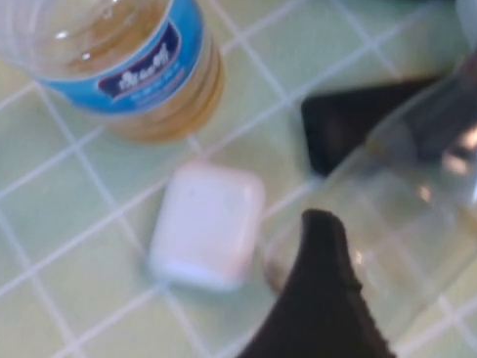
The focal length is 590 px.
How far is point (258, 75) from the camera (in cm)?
28.2
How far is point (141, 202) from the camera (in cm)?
27.7
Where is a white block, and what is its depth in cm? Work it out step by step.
Location: (202, 246)
Edge pixels: (194, 284), (221, 167)
Span in the image = √((221 - 194)² + (284 - 167)²) = 120 px
Actual span ≈ 5.1 cm
Distance = focal length × actual span / span in the image = 590 × 5.1 / 120 = 25.1 cm
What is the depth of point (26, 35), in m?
0.16
